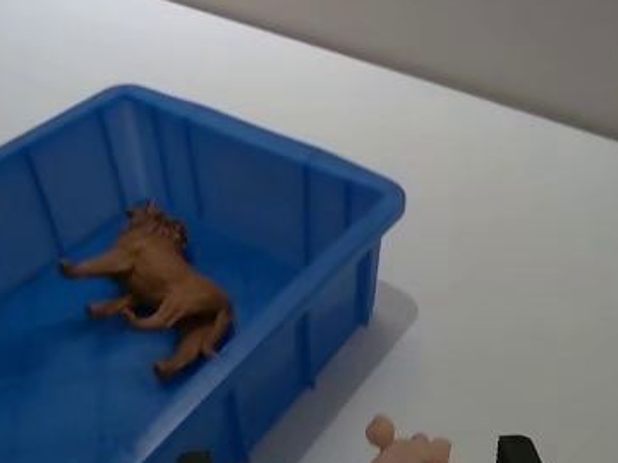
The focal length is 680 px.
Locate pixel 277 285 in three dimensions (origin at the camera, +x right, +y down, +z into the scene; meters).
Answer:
(-0.016, 0.028, 0.350)

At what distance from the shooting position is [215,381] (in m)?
0.220

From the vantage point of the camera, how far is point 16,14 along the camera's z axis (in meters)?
0.620

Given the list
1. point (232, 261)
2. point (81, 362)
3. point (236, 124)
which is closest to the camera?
point (81, 362)

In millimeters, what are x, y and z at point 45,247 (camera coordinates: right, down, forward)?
(-137, 9, 357)

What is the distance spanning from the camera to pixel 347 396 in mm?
299

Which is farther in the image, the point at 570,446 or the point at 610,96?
the point at 610,96

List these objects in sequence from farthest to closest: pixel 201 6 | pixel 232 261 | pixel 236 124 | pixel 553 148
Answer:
pixel 201 6, pixel 553 148, pixel 232 261, pixel 236 124

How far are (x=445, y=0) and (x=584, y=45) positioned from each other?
0.104m

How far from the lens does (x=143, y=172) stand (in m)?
0.395

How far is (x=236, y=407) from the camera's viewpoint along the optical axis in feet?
0.796

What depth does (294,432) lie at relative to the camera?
0.933 feet

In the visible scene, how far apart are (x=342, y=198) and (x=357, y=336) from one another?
6.9 cm

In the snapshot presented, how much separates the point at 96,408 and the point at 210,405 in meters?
0.098

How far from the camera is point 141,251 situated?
330mm

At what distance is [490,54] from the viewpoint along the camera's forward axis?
49.7 centimetres

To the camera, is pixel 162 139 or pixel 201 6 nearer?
pixel 162 139

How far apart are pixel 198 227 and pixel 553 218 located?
209 mm

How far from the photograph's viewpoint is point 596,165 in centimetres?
44.0

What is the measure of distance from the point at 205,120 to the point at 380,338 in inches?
5.48

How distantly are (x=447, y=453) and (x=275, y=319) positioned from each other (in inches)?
3.00

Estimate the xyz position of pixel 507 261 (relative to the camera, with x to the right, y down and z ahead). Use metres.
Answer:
(0.110, 0.017, 0.370)

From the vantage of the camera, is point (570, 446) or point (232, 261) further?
point (232, 261)
